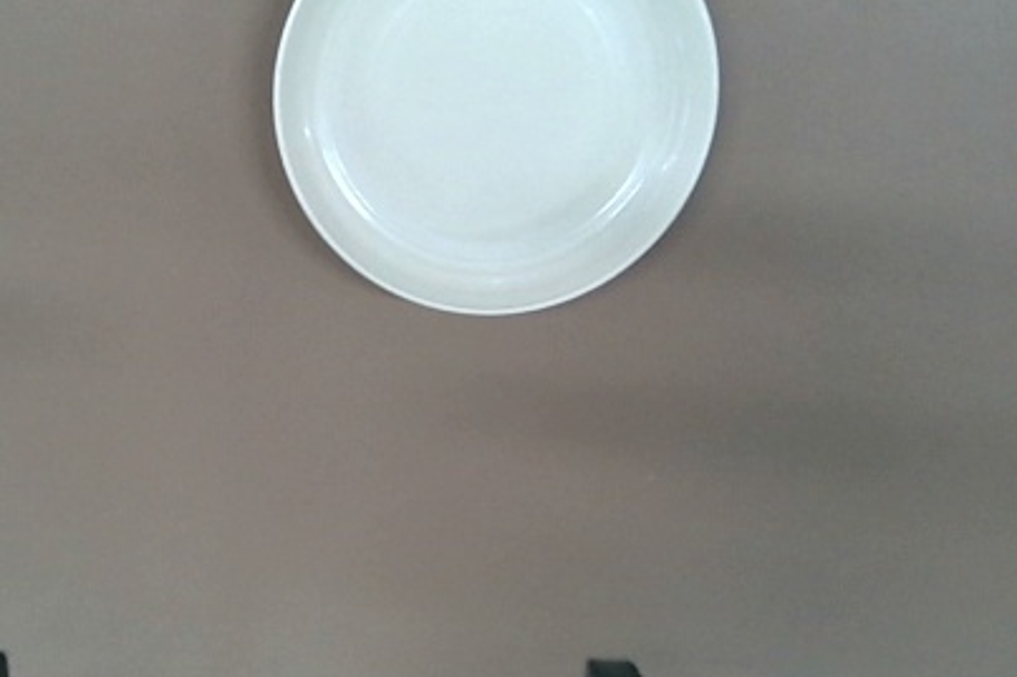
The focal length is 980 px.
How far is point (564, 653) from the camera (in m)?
0.566
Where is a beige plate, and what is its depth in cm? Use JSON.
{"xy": [498, 89], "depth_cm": 45.3}
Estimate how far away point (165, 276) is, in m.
0.497
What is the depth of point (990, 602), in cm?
54.2
